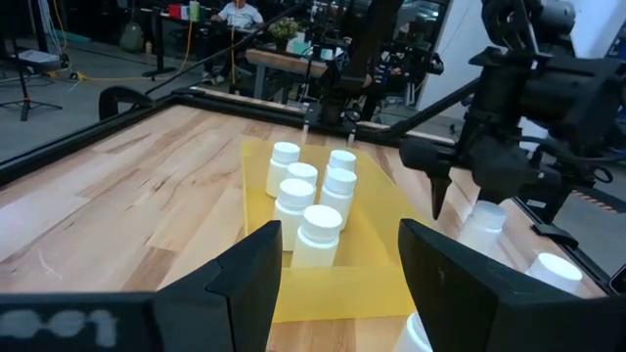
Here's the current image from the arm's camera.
Operator: what in-plane offset gets the end effector aligned with the yellow basket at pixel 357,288 in the wrist cam view
A. left 24 millimeters, then up 115 millimeters
B. left 24 millimeters, then down 115 millimeters
C. right 24 millimeters, then up 115 millimeters
D. right 24 millimeters, then down 115 millimeters
Robot: D.
Operator: How far do I need to slide sideways to line up with the cap at pixel 286,154?
A. right 49 millimeters
B. left 49 millimeters
Robot: B.
Operator: Which direction and how far sideways to align the fingertips with the bottle at pixel 318,230? Use millimetres.
Robot: left 8 millimeters
Operator: How far does the arm still need to advance before the fingertips are even with the bottle at pixel 318,230?
A. 661 millimeters
B. 311 millimeters
C. 146 millimeters
D. 1404 millimeters
Robot: C.
Operator: How far ahead, along the approach direction, is the cap at pixel 286,154 from the gripper fingers?
A. 302 millimeters
B. 174 millimeters
Robot: A.
Operator: How much more forward travel do the fingers need to be level with the yellow basket?
A. 496 millimeters
B. 238 millimeters
C. 114 millimeters
D. 55 millimeters
Robot: C.
